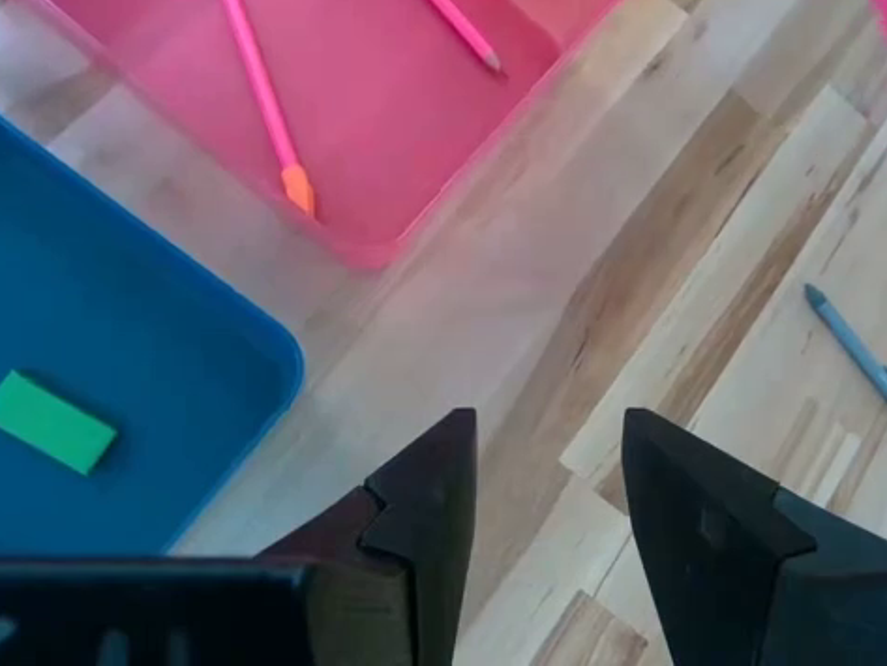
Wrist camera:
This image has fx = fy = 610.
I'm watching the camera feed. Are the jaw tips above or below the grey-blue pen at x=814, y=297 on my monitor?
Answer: below
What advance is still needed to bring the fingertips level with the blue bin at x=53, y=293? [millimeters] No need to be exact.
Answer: about 146mm
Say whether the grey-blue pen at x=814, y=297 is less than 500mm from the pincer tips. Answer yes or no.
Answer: yes
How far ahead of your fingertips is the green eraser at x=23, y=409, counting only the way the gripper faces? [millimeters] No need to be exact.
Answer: about 117mm
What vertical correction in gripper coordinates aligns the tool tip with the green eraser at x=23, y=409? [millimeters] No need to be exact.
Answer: 55mm down
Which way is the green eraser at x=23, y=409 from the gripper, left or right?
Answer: left
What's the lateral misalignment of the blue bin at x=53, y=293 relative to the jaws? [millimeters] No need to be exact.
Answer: 200mm left
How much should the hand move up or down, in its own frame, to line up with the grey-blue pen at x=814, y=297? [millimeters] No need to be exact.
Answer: 39mm down
